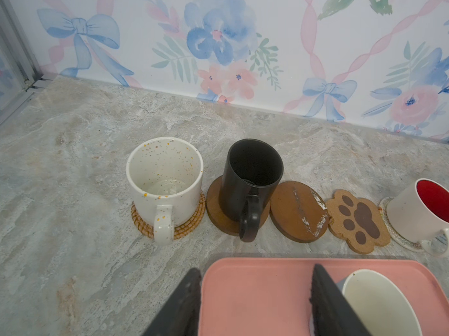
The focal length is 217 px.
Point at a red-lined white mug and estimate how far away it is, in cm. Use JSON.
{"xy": [418, 216], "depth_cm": 36.5}
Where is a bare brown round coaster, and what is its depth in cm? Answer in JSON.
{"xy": [297, 211], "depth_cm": 37.8}
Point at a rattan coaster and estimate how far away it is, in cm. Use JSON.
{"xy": [185, 228], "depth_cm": 31.9}
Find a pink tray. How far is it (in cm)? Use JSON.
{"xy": [266, 290], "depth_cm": 29.5}
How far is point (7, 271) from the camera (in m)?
0.25
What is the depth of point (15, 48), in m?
0.43
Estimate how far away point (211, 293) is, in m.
0.28
